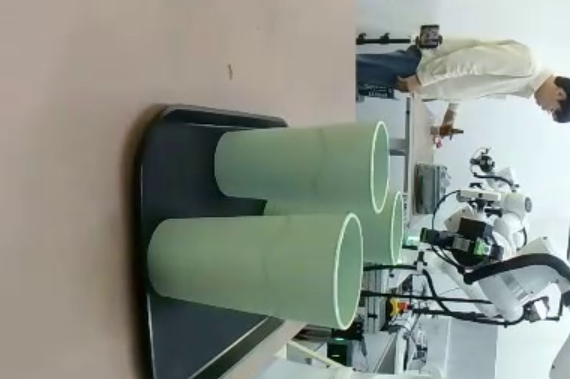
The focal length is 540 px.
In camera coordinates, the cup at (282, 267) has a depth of 35.9 centimetres.
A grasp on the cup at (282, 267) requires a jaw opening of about 6.8 centimetres.
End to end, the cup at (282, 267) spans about 16.3 centimetres.
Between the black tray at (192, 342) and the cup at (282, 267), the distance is 17.8 centimetres.
